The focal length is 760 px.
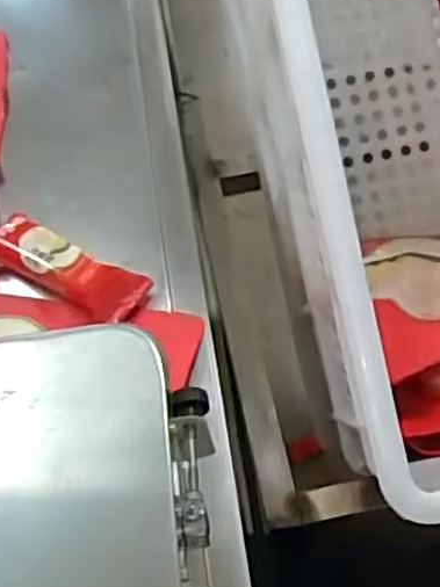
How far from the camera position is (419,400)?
1.956ft

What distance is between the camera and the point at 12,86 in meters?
0.69

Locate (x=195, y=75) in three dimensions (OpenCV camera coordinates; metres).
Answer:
(-0.041, -0.398, 1.505)

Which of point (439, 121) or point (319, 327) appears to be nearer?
point (319, 327)

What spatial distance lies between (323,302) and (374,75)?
1.040ft

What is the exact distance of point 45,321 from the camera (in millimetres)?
579

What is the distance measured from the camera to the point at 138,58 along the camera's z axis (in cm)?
74.2

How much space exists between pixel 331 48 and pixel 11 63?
33.6cm

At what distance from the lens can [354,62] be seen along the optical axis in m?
0.85

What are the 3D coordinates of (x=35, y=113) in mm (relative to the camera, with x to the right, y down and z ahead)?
(-151, -146, 677)

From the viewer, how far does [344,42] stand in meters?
0.85

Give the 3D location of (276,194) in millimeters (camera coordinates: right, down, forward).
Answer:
(59, -98, 789)

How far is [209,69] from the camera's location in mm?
1516

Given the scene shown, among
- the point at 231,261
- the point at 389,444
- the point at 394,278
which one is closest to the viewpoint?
the point at 389,444

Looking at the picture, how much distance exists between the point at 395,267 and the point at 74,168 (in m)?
0.29

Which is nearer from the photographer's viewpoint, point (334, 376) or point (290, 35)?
point (290, 35)

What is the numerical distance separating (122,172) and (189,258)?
9.1 centimetres

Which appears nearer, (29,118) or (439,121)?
(29,118)

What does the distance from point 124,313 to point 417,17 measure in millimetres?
517

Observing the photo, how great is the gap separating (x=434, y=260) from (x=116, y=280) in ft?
1.04

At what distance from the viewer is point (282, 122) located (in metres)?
0.63

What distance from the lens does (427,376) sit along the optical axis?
61.8cm

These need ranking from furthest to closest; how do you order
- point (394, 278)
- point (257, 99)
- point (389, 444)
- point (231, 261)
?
point (231, 261) → point (257, 99) → point (394, 278) → point (389, 444)
